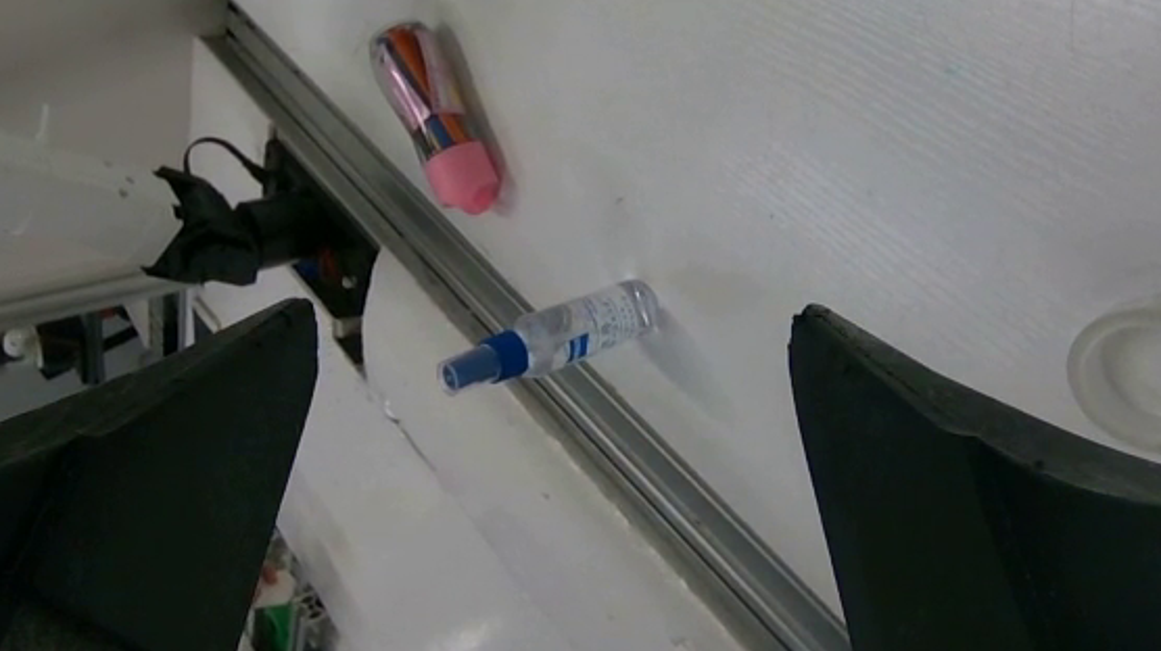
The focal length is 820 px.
Q: Is the breadth of the bottle at pixel <556, 336> smaller than 3 in? Format: JSON
A: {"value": true}
Q: How much distance separates the camera from the metal rail at pixel <733, 570>, in inches? Format: JSON
A: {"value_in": 17.8}
Q: Length of the straight line joining the bottle at pixel <556, 336> and the metal rail at pixel <733, 570>, in inches? Format: JSON
A: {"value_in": 6.8}
